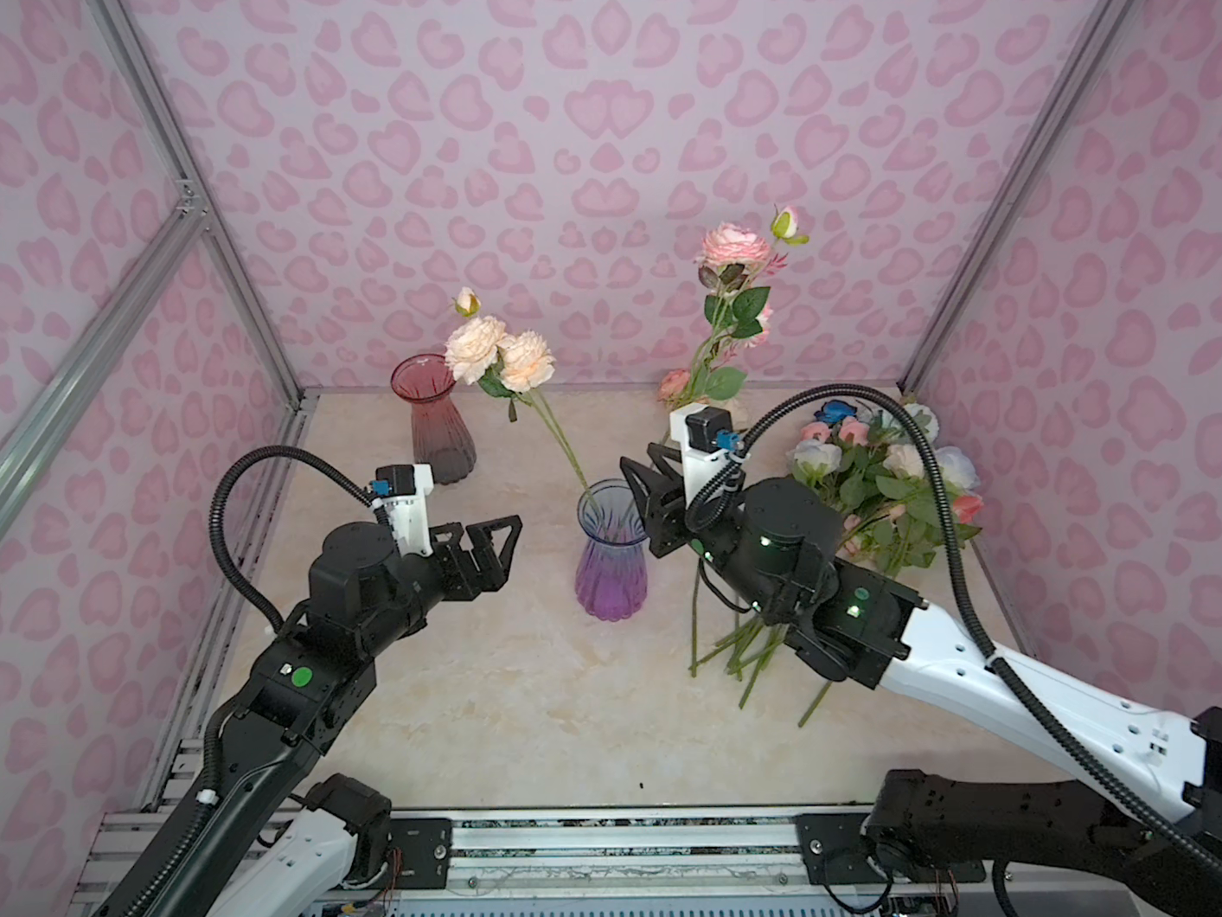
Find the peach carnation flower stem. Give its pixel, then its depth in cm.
(509, 367), 70.5 cm
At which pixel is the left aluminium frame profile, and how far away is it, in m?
(196, 221), 0.907 m
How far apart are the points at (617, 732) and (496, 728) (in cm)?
15.7
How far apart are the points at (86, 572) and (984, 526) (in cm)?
127.6
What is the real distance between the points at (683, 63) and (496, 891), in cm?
103.2
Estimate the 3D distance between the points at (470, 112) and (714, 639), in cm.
80.8
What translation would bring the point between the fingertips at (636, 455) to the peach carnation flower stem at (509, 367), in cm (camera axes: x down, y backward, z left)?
-9.5, -3.7, 13.4
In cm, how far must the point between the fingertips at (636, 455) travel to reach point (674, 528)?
10.7
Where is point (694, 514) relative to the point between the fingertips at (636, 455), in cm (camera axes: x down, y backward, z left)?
4.7, 12.6, -3.6
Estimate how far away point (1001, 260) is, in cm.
101.0
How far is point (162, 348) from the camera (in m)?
0.897
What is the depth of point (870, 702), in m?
0.857
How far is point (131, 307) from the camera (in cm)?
78.2
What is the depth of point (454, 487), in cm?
108.7
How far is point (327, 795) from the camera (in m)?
0.663
